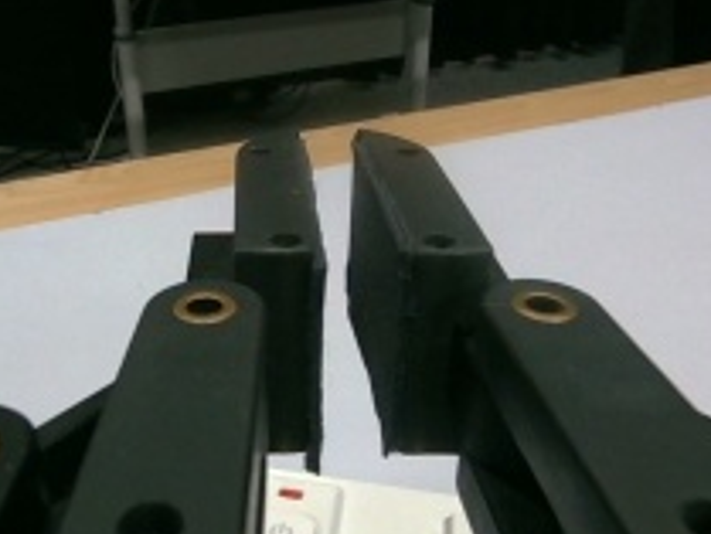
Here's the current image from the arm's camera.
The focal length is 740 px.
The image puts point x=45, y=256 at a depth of 1.2 ft.
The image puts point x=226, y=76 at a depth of 6.2 ft.
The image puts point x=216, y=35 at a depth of 6.0 ft.
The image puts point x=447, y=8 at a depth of 7.9 ft.
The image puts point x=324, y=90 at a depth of 7.6 ft.
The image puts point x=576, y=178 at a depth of 1.5 ft.
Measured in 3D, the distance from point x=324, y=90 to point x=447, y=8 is 1.6 ft.
